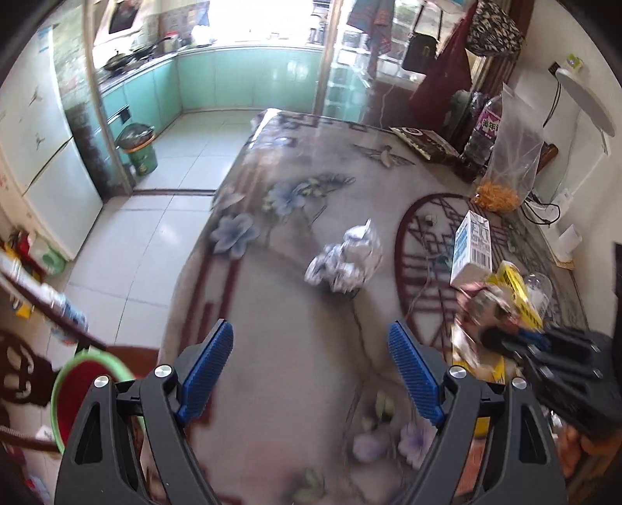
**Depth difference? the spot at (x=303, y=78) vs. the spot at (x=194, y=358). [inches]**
67.7

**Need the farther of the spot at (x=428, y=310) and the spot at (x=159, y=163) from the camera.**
spot at (x=159, y=163)

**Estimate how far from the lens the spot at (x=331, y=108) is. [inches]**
36.1

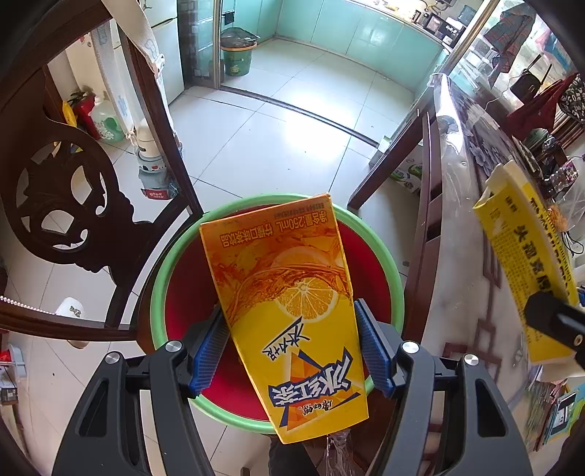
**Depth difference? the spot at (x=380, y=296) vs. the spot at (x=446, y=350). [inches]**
3.2

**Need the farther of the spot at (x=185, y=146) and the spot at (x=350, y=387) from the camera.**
spot at (x=185, y=146)

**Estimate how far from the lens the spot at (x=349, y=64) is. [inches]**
66.5

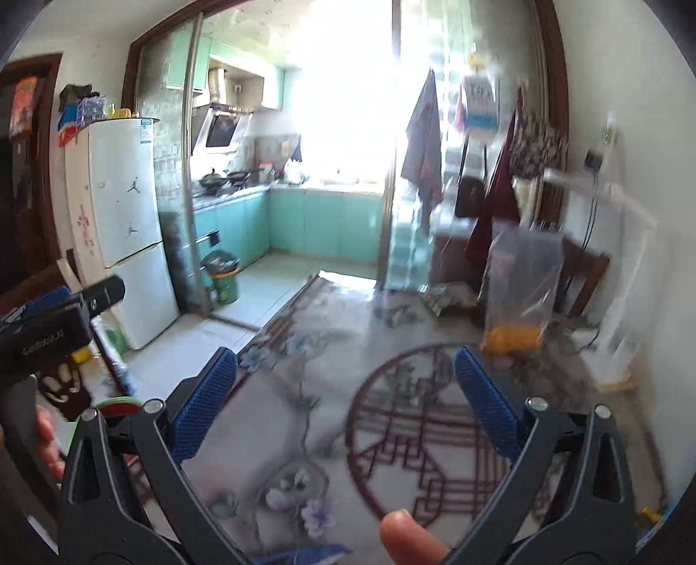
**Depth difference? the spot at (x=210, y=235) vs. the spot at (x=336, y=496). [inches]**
70.1

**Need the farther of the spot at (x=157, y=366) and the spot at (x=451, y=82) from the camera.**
spot at (x=157, y=366)

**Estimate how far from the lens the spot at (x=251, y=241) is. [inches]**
104.3

